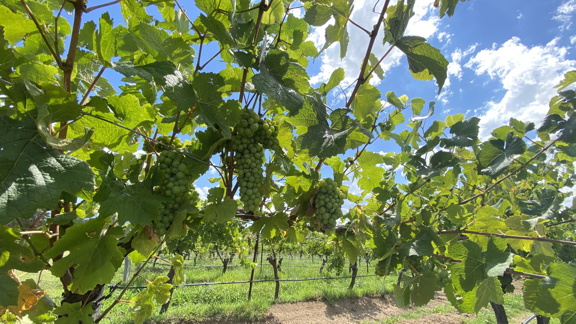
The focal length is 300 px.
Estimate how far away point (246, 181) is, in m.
0.501
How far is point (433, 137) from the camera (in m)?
0.701
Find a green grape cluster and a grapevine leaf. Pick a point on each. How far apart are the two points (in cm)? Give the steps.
Green grape cluster: at (249, 160), depth ≈ 48.8 cm
Grapevine leaf: at (87, 255), depth ≈ 45.2 cm
Difference in the image plane ≈ 28.0 cm
Depth difference = 48.8 − 45.2 = 3.6 cm
Distance = √(difference in the image plane² + depth difference²) = √(28.0² + 3.6²) = 28.2 cm
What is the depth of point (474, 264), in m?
0.595
